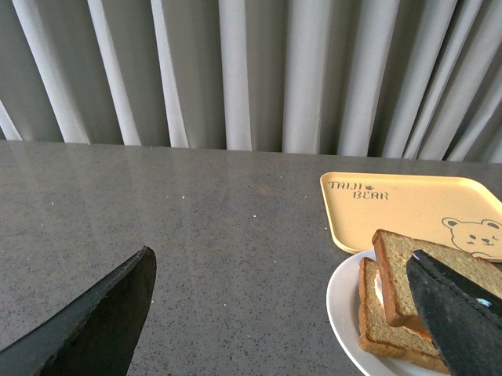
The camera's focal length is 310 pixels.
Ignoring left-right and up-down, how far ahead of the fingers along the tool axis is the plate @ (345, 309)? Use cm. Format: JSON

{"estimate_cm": 15}

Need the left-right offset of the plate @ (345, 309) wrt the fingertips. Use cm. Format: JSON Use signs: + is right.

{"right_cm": 9}

